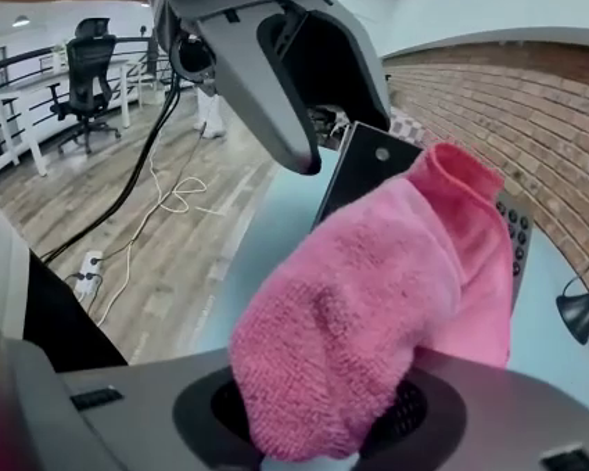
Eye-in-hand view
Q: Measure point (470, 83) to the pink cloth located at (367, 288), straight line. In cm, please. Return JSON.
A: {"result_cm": 146.0}
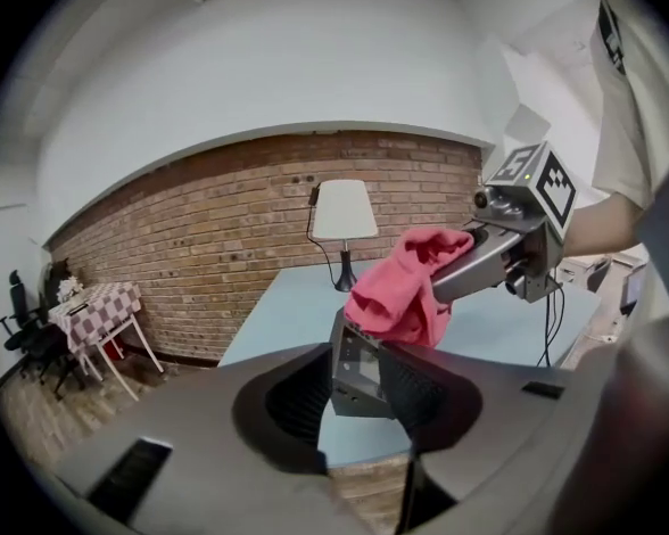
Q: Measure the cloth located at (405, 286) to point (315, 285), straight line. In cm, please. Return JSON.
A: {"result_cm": 54.6}
